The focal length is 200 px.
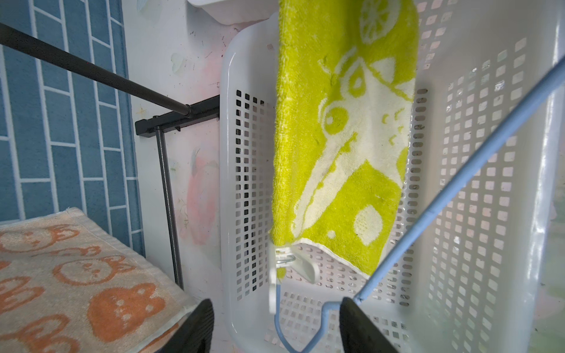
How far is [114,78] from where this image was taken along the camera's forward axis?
22.0 centimetres

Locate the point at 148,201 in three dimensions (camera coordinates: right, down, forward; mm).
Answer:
(-283, 27, 440)

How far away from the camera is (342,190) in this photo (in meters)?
0.23

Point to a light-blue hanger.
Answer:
(459,180)

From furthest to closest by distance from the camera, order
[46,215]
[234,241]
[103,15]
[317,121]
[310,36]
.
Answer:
[103,15] → [46,215] → [234,241] → [317,121] → [310,36]

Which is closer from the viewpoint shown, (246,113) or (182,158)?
(246,113)

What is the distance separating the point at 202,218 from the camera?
0.38m

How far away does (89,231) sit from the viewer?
0.933ft

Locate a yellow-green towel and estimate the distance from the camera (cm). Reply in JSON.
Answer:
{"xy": [339, 137], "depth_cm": 21.0}

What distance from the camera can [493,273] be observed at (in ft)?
0.62

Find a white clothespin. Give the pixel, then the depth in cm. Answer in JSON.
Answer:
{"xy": [304, 266], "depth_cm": 29.4}

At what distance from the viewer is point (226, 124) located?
0.708ft

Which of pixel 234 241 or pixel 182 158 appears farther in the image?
pixel 182 158

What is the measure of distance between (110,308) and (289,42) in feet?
0.84

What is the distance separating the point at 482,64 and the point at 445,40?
2.04 inches

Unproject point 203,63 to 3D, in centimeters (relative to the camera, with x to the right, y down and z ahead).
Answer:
(-13.0, -21.1, 35.5)

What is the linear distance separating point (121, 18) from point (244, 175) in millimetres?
508

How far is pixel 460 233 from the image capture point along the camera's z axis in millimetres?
223

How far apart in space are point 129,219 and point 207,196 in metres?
0.22

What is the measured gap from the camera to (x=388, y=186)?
0.21 m
